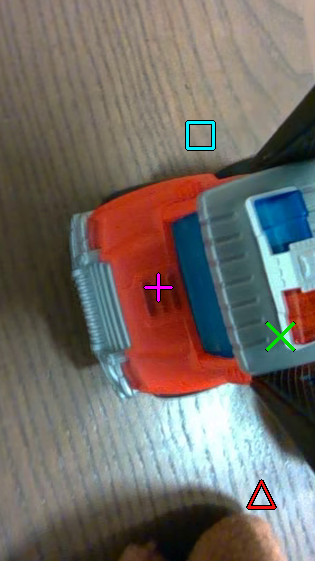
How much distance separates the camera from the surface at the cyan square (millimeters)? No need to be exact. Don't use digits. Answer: one hundred forty-three millimetres
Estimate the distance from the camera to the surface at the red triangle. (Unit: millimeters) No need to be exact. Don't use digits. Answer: one hundred forty-three millimetres
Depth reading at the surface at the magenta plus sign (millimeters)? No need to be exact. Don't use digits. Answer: ninety-two millimetres
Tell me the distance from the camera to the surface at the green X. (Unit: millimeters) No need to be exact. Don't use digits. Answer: seventy-four millimetres
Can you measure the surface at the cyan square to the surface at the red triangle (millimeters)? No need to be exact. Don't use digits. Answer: one hundred forty-two millimetres
